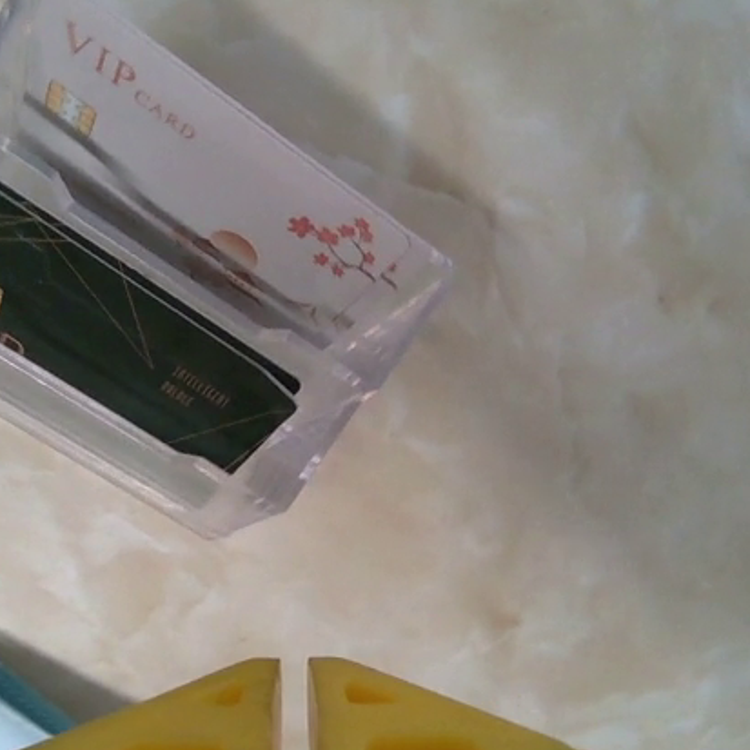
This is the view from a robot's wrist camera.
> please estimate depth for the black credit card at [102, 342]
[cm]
16.5 cm
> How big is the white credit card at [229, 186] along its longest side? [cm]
9.2 cm
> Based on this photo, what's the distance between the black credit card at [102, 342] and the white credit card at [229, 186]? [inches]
1.8 in
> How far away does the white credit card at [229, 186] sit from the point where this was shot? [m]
0.153 m
